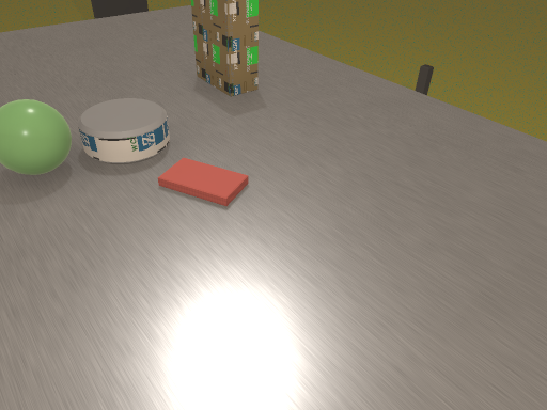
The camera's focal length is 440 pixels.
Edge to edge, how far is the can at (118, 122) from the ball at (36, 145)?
0.009 metres
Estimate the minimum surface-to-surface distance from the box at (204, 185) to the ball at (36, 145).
0.087 metres
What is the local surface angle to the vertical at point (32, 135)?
28 degrees
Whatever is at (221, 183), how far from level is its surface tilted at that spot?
0 degrees
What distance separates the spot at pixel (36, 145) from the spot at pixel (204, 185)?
0.143 metres
